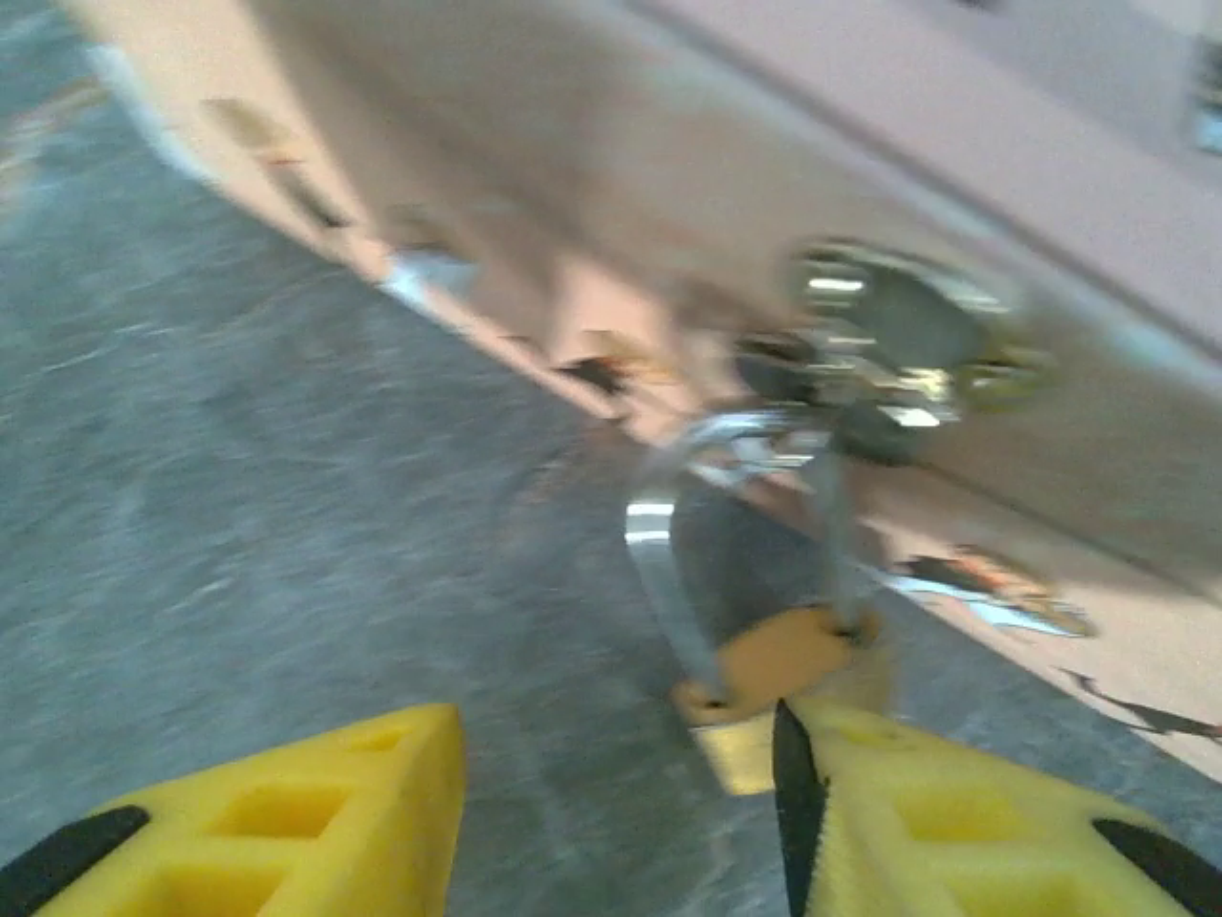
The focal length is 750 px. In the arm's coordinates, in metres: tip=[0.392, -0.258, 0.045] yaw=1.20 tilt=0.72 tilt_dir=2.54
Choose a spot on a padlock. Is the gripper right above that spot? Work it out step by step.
Padlock: at (758, 665)
Going straight down, the gripper lands at: (577, 717)
Offset right in the picture ≈ 0.021 m
Offset up in the picture ≈ 0.008 m
Picture right, in the arm's axes = (cos(yaw), sin(yaw)) = (cos(1.20), sin(1.20)) = (0.362, 0.932)
Picture up, in the arm's axes = (-sin(yaw), cos(yaw)) = (-0.932, 0.362)
Move = offset right × picture right + offset up × picture up = 0.021 × (0.362, 0.932) + 0.008 × (-0.932, 0.362) = (0.000, 0.022) m
Goal = tip + move = (0.392, -0.258) + (0.000, 0.022) = (0.392, -0.236) m
Distance to move = √(0.000² + 0.022²) = 0.022 m
Lined up (within 0.02 m)? 0.022 ≥ 0.02, so no
